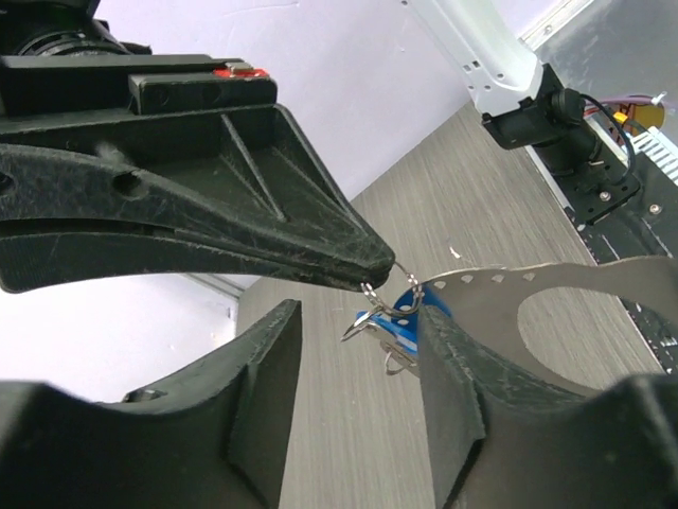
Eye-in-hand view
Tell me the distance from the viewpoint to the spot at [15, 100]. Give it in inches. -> 5.5in
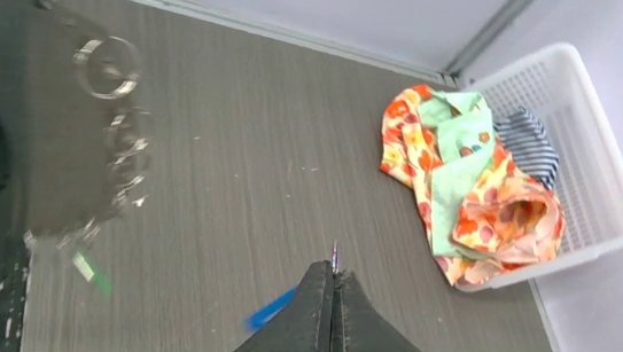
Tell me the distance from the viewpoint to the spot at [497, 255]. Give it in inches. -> 26.5in
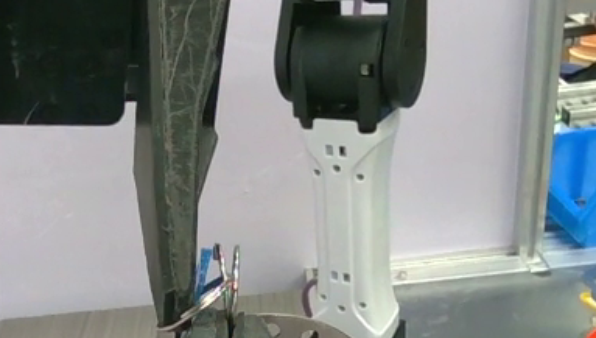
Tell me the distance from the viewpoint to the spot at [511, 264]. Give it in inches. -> 35.3in
